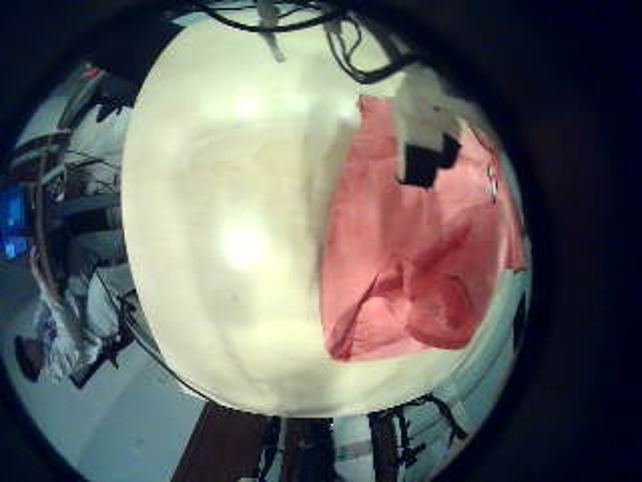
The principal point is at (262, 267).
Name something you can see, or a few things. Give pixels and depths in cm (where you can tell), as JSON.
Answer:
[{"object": "table", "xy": [221, 221], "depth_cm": 10.7}, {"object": "clothing", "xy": [412, 252]}]

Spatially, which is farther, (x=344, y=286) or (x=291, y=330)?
(x=291, y=330)

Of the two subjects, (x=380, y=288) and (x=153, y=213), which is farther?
(x=153, y=213)

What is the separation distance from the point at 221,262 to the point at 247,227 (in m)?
0.036

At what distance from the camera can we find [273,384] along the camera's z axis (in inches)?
7.01

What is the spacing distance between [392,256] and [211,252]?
135 millimetres

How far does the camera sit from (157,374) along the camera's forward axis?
46.94 inches

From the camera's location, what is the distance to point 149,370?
3.928 feet

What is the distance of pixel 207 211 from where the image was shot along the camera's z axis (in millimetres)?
106

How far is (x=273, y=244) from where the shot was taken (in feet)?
0.351

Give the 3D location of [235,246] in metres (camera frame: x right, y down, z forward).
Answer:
(-0.020, -0.016, 0.112)

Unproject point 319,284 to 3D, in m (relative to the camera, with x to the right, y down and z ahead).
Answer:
(0.042, 0.012, 0.105)

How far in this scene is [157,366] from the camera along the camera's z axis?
1.277 meters

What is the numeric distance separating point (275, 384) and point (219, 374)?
8.4cm

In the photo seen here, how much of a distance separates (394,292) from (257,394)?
9.63 inches

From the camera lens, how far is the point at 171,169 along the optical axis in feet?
0.318

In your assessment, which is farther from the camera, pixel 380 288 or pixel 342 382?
pixel 342 382

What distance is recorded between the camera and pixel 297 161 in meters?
0.084
